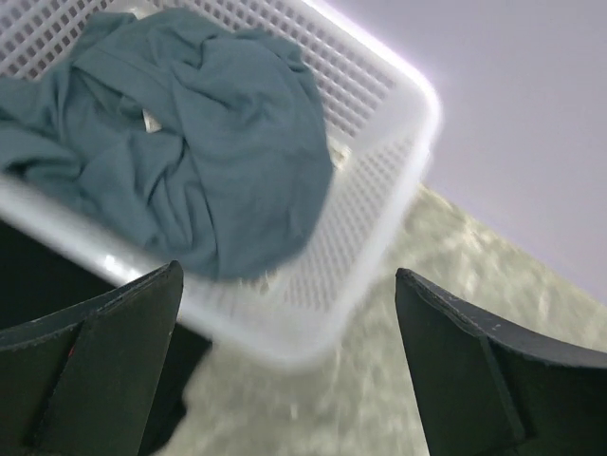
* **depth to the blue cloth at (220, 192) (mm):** 303
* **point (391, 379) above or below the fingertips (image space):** below
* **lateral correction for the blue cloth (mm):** left by 63
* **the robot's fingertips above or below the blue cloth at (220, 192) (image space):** below
